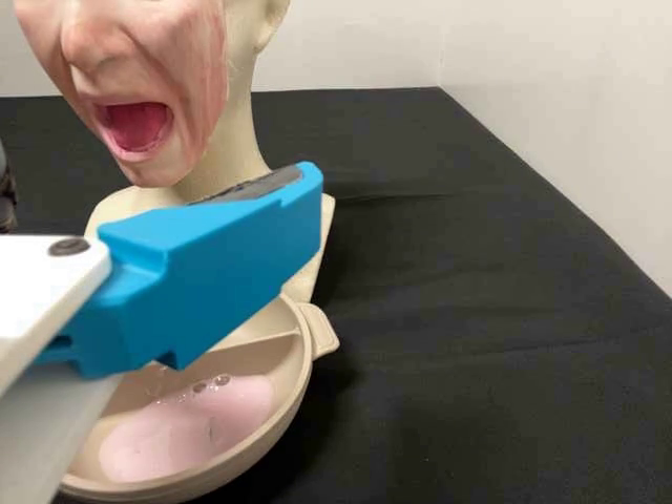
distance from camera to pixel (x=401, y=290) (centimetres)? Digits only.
42.3
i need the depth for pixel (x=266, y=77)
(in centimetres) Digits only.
104.3
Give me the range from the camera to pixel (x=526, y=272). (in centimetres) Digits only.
43.8
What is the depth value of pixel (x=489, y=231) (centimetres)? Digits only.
50.0
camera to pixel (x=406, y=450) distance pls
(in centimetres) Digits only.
29.2
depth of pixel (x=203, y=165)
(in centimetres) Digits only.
34.1
